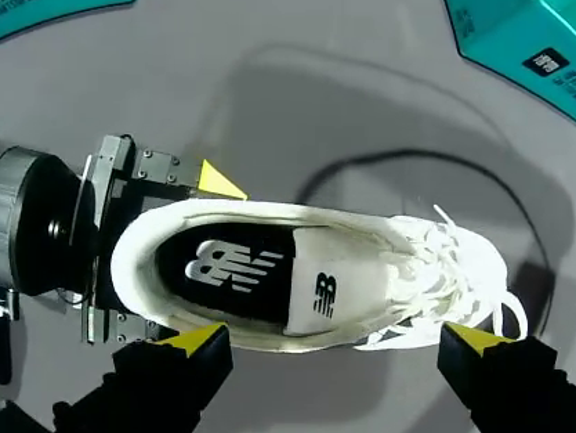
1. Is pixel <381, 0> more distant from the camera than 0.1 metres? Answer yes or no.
yes
